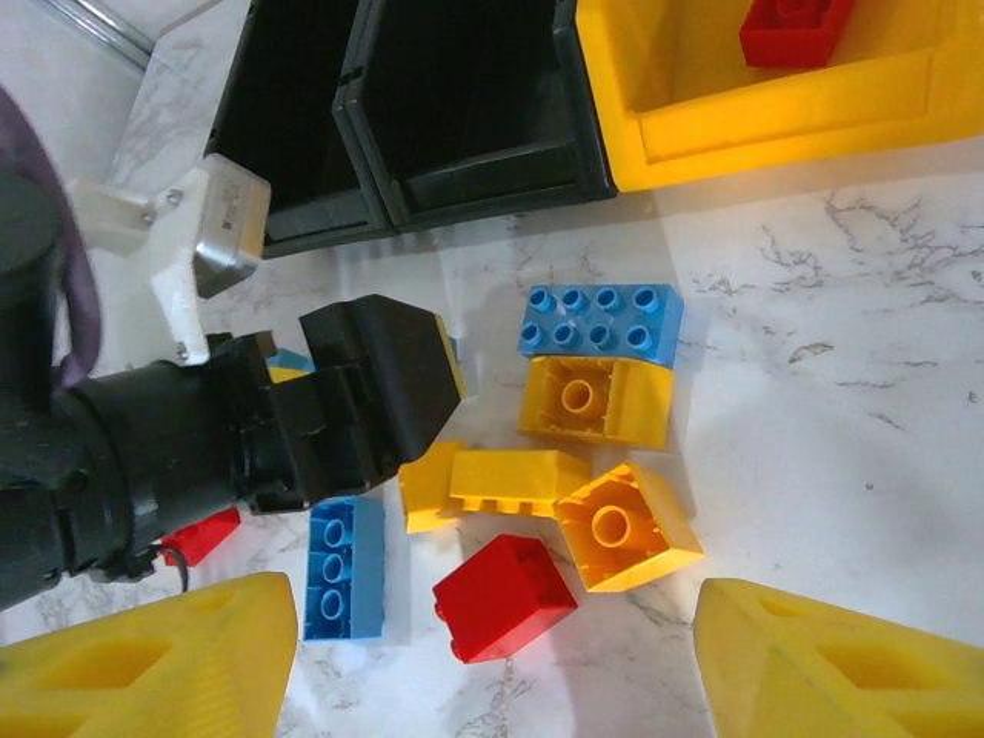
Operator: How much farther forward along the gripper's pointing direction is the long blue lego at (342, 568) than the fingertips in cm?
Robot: 14.5 cm
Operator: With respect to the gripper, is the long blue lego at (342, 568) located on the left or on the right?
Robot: left
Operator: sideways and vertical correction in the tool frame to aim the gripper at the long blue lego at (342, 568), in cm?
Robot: left by 7.1 cm / down by 12.5 cm
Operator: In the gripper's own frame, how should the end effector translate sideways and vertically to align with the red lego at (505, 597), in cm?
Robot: right by 0.3 cm / down by 9.3 cm
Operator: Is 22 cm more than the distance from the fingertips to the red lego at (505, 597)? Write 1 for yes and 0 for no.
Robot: 1
